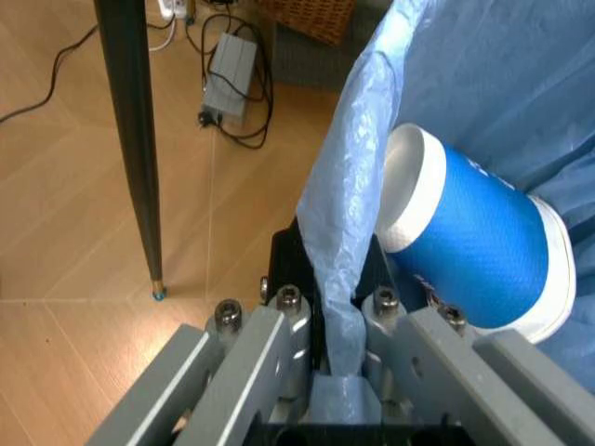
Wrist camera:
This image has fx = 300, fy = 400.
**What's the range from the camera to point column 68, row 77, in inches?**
Maybe 36.3 inches.

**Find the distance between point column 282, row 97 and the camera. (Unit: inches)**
Approximately 42.3 inches.

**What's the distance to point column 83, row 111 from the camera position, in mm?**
Roughly 899 millimetres.

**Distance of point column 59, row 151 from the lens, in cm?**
Point column 59, row 151 sits about 84.8 centimetres away.

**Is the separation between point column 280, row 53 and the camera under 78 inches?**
yes

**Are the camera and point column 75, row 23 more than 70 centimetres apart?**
yes

